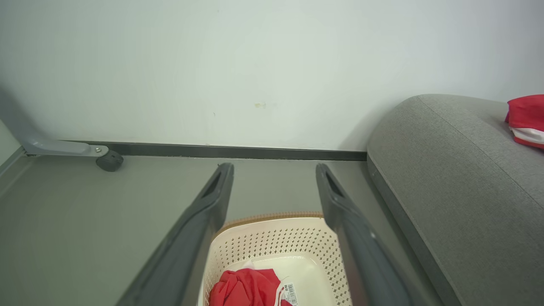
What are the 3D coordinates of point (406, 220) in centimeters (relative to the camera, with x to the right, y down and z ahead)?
(34.3, 15.3, 51.9)

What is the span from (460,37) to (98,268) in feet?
3.323

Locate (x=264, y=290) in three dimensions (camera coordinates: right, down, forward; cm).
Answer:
(-1.7, 24.6, 38.2)

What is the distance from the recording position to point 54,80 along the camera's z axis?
1.508 feet

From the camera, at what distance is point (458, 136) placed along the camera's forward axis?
425mm

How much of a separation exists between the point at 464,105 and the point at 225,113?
614 millimetres

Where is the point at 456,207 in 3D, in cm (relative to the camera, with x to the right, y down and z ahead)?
(37.0, 9.5, 40.1)

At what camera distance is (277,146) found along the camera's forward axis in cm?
69.7

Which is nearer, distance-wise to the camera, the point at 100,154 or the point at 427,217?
the point at 427,217

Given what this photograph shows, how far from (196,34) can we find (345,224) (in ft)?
1.672

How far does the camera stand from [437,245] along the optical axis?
43.3 cm

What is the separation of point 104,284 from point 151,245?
0.108 m

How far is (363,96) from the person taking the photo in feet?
1.964

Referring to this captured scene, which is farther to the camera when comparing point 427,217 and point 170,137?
point 170,137

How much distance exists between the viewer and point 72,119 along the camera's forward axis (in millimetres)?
532

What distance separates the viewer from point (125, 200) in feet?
1.735

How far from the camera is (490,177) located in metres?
0.359

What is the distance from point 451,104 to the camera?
48.9 cm

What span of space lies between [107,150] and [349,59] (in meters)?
0.699

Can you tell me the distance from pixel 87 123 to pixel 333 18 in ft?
2.269
